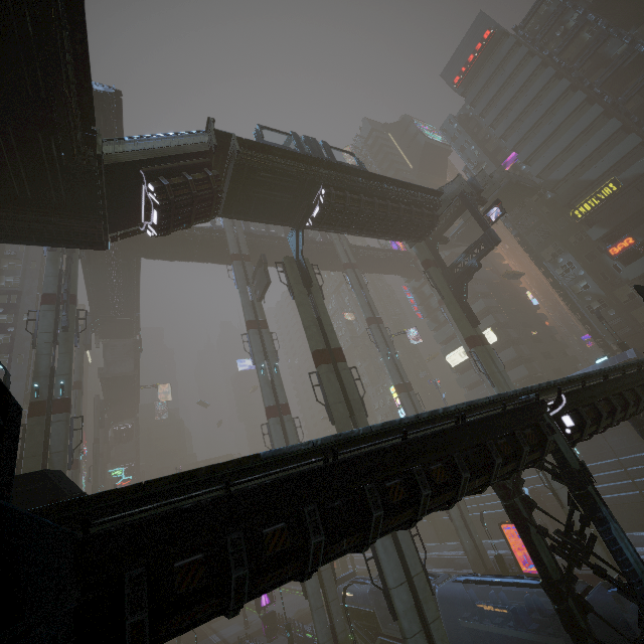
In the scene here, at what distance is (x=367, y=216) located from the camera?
24578mm

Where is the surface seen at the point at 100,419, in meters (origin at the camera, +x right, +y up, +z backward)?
(-39.92, -17.47, -57.94)

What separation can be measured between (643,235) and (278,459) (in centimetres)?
4736

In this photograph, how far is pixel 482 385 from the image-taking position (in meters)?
53.5

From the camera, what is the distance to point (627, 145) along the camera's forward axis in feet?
117

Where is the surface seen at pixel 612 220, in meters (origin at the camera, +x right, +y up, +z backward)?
(33.47, 11.66, -37.12)

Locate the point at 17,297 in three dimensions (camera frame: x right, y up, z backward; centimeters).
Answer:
(-4015, 325, -4247)

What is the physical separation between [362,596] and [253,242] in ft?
127

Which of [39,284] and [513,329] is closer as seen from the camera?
[39,284]

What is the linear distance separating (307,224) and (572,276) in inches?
1485

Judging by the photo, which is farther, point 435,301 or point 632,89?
point 435,301

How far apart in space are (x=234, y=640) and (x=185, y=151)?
5013cm

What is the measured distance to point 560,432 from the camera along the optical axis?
10859 millimetres

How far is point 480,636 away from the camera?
1684 cm

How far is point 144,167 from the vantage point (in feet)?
51.4

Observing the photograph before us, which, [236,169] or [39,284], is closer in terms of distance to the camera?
[236,169]

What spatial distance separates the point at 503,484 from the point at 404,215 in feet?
66.7

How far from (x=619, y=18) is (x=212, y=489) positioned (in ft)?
220

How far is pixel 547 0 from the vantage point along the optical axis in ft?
147

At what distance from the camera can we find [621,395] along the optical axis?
518 inches

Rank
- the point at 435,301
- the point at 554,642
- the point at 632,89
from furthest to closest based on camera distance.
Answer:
the point at 435,301 > the point at 632,89 > the point at 554,642

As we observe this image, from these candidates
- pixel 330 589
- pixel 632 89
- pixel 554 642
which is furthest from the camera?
pixel 632 89

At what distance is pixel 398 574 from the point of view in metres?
15.4
